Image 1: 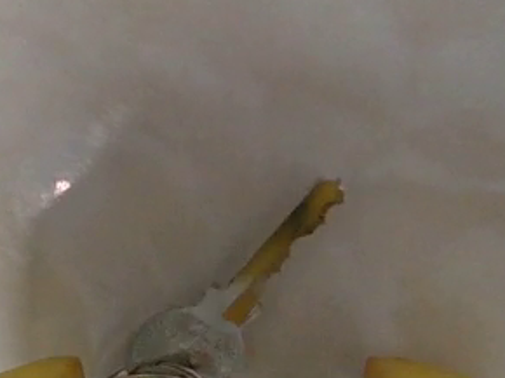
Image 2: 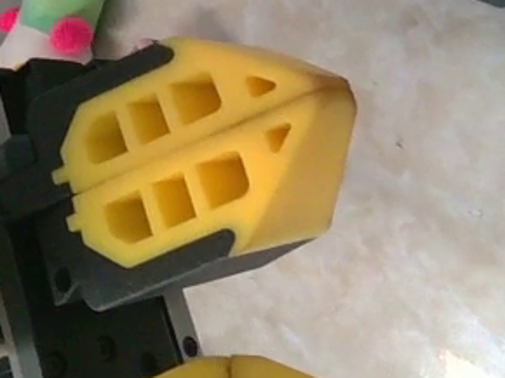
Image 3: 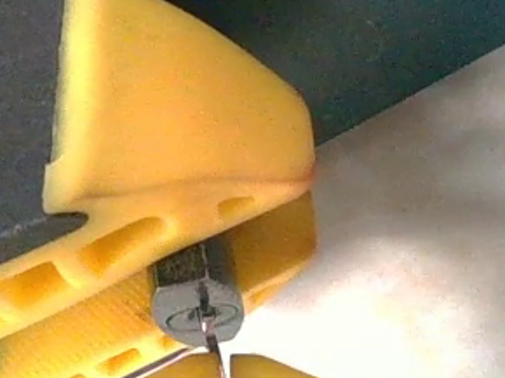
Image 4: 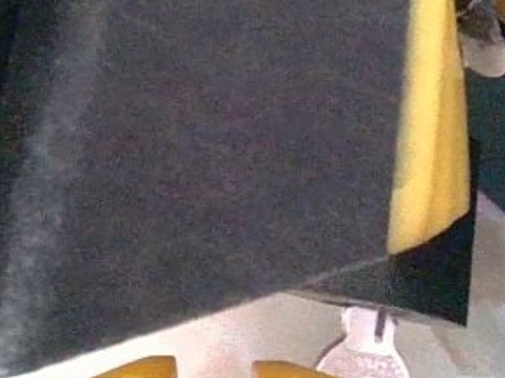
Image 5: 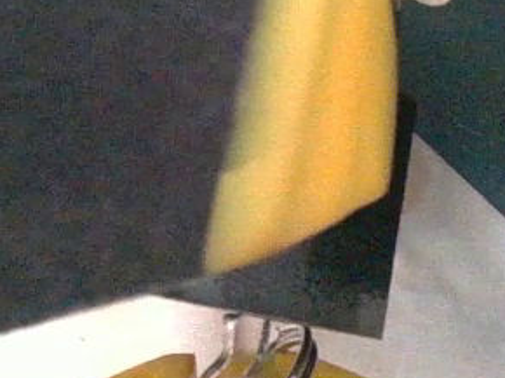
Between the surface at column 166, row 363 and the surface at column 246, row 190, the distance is 5.4 centimeters.
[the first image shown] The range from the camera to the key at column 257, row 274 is 9.3 centimeters.
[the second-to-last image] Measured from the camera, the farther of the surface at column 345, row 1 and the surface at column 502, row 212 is the surface at column 502, row 212.
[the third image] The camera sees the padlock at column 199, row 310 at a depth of 10.3 centimeters.
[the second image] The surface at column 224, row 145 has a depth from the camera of 14.2 centimeters.
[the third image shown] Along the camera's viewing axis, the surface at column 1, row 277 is 7.6 centimeters out.
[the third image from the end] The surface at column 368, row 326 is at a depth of 14.5 centimeters.
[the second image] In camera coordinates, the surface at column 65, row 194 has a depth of 15.4 centimeters.
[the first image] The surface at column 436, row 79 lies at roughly 8.6 centimeters from the camera.
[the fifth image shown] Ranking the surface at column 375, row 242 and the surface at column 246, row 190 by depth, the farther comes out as the surface at column 375, row 242.
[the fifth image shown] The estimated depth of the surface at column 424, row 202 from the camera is 12.6 centimeters.
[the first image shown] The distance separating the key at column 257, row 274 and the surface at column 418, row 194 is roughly 2.4 centimeters.
